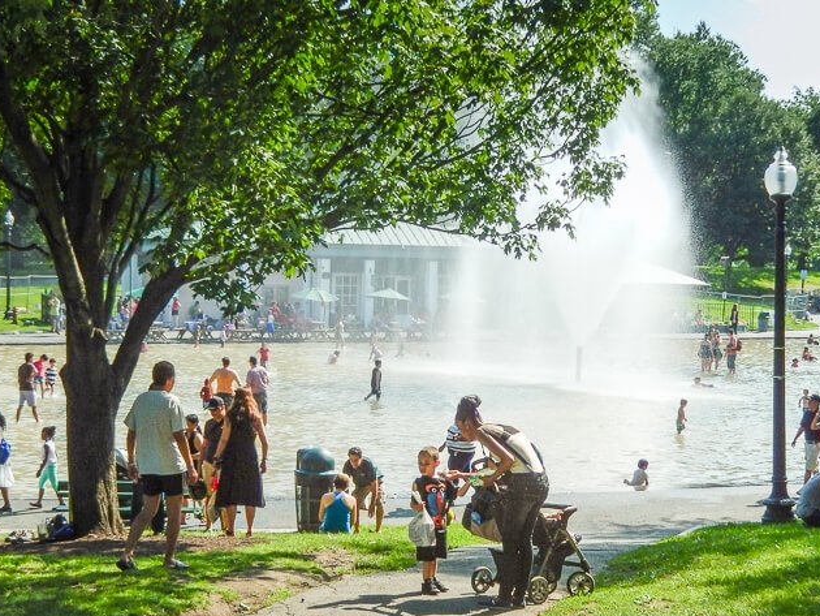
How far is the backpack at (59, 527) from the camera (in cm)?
1306.2
